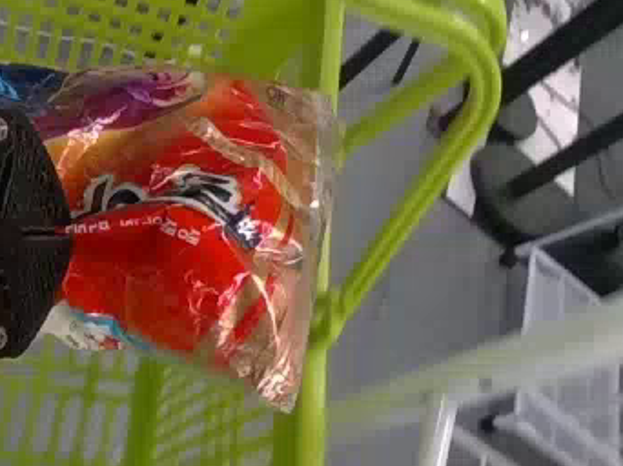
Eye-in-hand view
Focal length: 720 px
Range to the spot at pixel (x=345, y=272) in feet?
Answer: approx. 5.4 ft
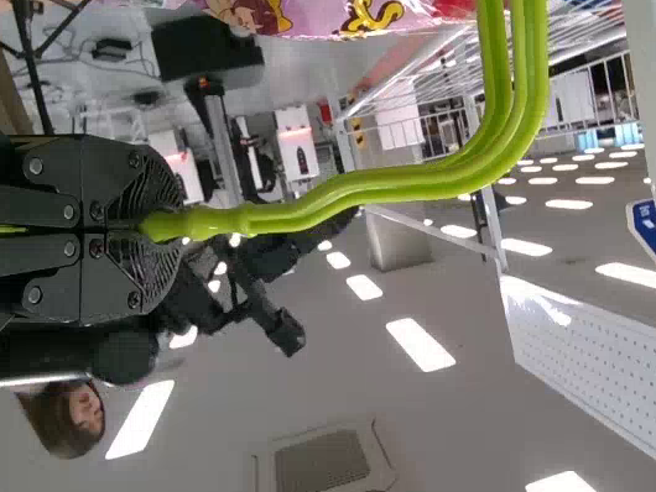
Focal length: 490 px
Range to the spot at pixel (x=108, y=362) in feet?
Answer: approx. 1.8 ft
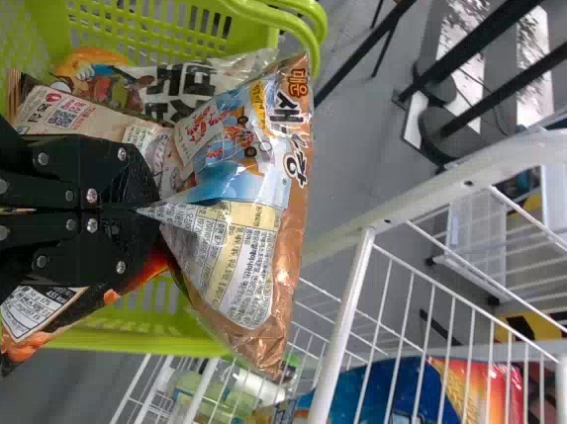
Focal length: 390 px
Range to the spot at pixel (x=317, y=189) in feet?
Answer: approx. 5.2 ft
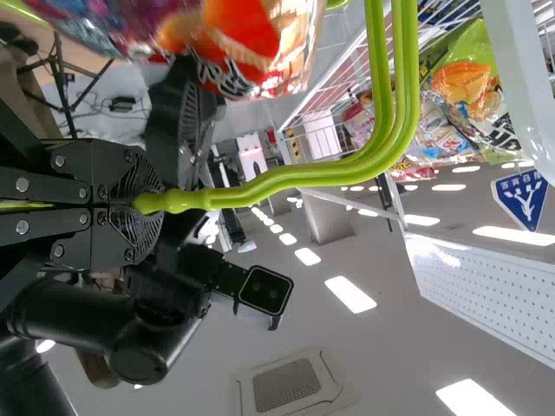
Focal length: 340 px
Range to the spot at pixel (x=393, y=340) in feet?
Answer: approx. 9.9 ft
